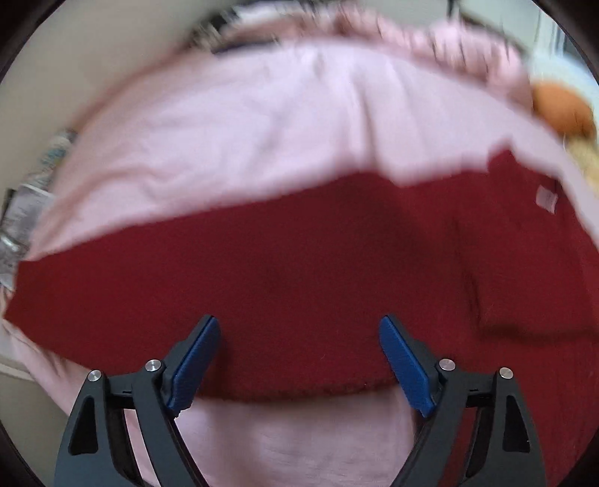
I'd like the distance from the camera to the spot at (246, 413). Answer in millimeters. -> 94 mm.
From this vantage point, how far off is the spot at (197, 172)? Answer in millimeters. -> 200 mm.
If you measured from the camera, how much farther would the spot at (351, 106) be than the spot at (325, 406)? Answer in millimeters. -> 153 mm.
Checking: how far is the spot at (436, 111) from my camera right now? Answer in millimeters. -> 263 mm.
If I'm looking through this camera, how far away is the spot at (262, 282)? Answer in millimeters. -> 126 mm.
